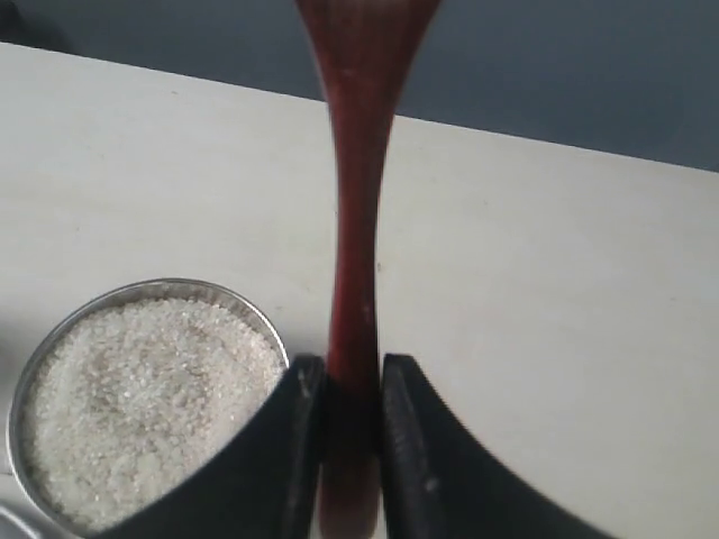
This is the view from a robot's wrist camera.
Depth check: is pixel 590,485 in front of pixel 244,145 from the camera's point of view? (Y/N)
Y
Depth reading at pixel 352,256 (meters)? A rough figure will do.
0.10 m.
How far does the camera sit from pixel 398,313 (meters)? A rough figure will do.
Somewhere near 0.40 m.
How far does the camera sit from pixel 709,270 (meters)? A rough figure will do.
The camera is 0.46 m from pixel 709,270.
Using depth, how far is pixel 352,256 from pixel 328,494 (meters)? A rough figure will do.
Straight line: 0.05 m.
